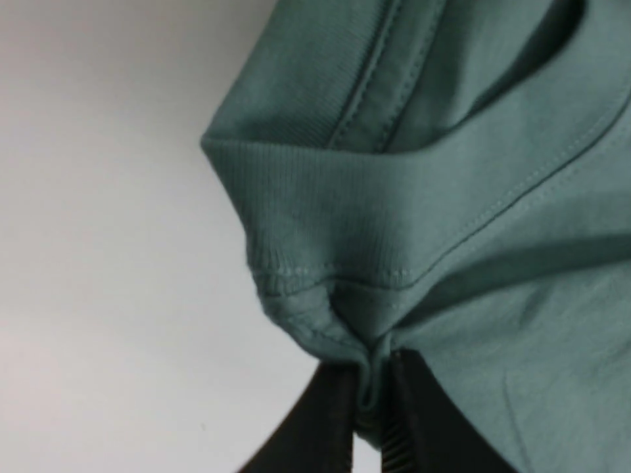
**Question:** camera to pixel (135, 312) distance pls
Measure in cm. Just the number.
**Answer:** 15.7

**Question:** camera to pixel (158, 146) distance pls
Measure in cm. Just the number.
**Answer:** 14.1

**Question:** camera to pixel (166, 194) distance pls
Measure in cm. Just the number.
**Answer:** 14.6

**Question:** camera to pixel (183, 309) distance pls
Measure in cm. Just the number.
**Answer:** 15.8

**Question:** camera to pixel (103, 389) distance pls
Measure in cm. Just the number.
**Answer:** 16.4

**Question:** camera to pixel (83, 391) distance pls
Measure in cm. Just the number.
**Answer:** 16.3

**Question:** what is distance of pixel (154, 353) to the camera
Measure in cm. Just the number.
**Answer:** 16.2

